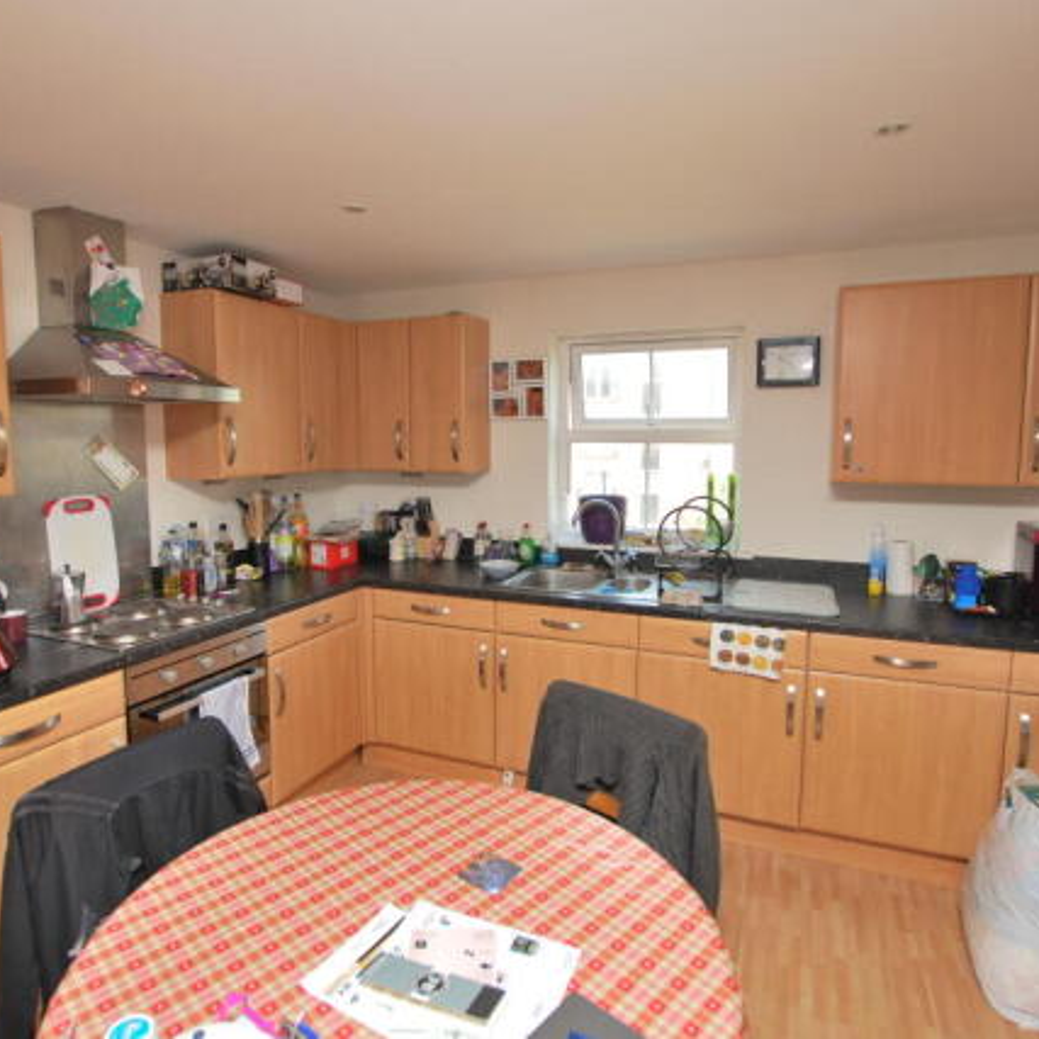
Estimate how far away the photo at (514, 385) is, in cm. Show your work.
Opposite edges: (518, 358), (518, 419)
Real size ≈ 29.9 cm
Size in pixels = 419 - 358 = 61 px
Focal length ≈ 660 px
Depth = focal length × real size / size in pixels = 660 × 29.9 / 61 = 323.5 cm
